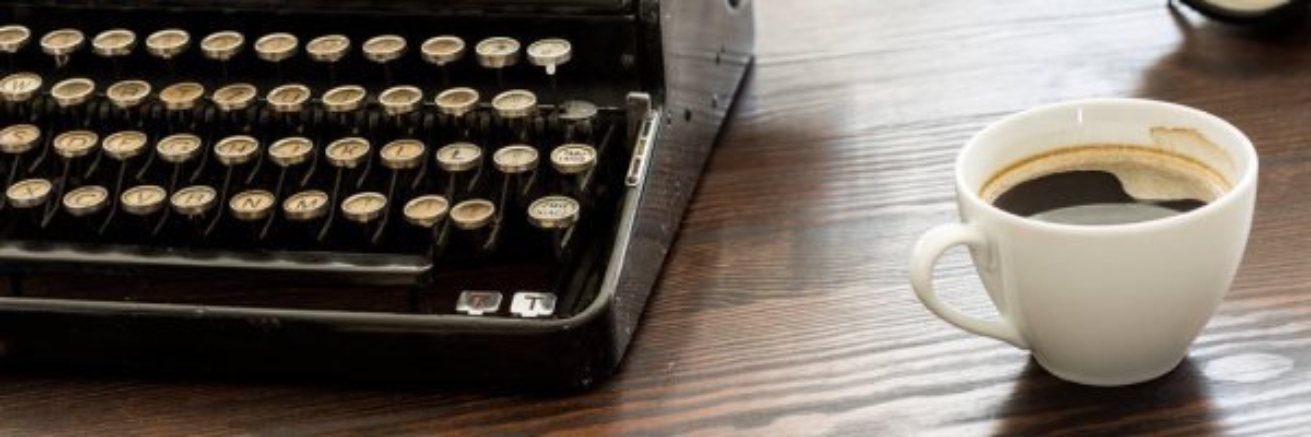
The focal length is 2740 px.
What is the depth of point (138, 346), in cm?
93.2
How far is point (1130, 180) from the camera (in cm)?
88.3
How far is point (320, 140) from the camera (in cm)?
103.2
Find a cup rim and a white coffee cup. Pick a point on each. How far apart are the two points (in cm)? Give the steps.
Cup rim: at (1117, 228), depth ≈ 81.2 cm
White coffee cup: at (1097, 265), depth ≈ 82.3 cm
Difference across the image ≈ 1.2 cm
Depth difference = 82.3 - 81.2 = 1.1 cm
Straight-line distance = sqrt(difference across the image^2 + depth difference^2) = sqrt(1.2^2 + 1.1^2) = 1.6 cm
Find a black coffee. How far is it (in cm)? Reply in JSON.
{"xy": [1104, 186], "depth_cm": 88.5}
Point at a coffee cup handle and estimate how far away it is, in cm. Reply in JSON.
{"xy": [929, 296], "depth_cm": 85.9}
